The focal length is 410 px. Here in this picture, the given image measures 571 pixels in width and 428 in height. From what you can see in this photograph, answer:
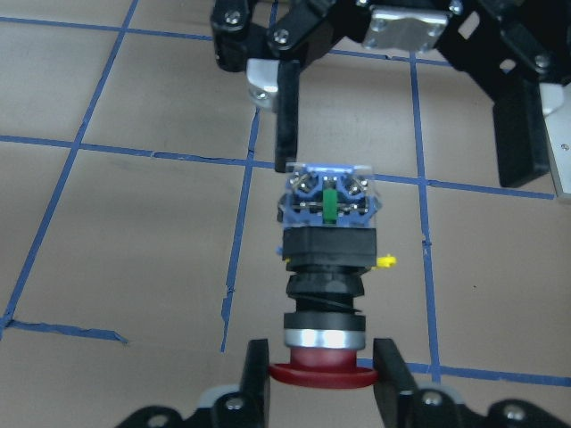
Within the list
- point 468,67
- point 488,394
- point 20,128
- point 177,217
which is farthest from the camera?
point 20,128

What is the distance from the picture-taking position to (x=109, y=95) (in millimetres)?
613

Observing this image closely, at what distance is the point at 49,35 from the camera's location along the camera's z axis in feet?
2.183

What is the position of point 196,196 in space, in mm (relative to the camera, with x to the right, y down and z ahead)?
(-120, -25, 542)

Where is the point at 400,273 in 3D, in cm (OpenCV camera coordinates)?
(13.8, 7.1, 50.8)

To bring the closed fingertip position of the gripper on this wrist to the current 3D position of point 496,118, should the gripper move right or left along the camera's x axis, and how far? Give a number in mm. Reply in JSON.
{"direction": "right", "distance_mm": 77}

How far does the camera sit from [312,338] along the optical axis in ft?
0.438

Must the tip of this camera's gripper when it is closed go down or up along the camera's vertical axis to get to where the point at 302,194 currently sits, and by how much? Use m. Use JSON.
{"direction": "up", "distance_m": 0.065}

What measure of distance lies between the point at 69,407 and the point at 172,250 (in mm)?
194

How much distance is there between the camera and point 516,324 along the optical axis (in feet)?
1.593

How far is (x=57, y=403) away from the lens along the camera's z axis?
422 mm

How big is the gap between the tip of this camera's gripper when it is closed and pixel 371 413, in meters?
0.321

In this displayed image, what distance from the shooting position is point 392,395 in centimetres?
12.7

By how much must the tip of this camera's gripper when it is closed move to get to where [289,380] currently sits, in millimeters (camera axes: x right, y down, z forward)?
(-12, -5, -29)

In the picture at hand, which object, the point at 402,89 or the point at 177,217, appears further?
the point at 402,89

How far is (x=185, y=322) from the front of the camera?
46.7 centimetres

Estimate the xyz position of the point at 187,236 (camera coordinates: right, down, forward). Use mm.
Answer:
(-125, 26, 515)

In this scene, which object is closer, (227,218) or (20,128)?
(227,218)

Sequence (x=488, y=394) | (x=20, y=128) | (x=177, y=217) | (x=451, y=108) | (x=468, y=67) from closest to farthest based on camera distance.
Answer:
(x=468, y=67) → (x=488, y=394) → (x=177, y=217) → (x=20, y=128) → (x=451, y=108)

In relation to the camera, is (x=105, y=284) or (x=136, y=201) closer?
(x=105, y=284)

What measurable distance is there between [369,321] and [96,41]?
1.963 feet

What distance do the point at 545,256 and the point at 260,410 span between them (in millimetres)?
531

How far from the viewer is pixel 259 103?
16.7cm

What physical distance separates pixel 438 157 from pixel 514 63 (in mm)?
437

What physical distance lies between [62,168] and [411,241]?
468 mm

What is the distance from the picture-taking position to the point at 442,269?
20.18 inches

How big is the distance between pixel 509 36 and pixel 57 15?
0.749m
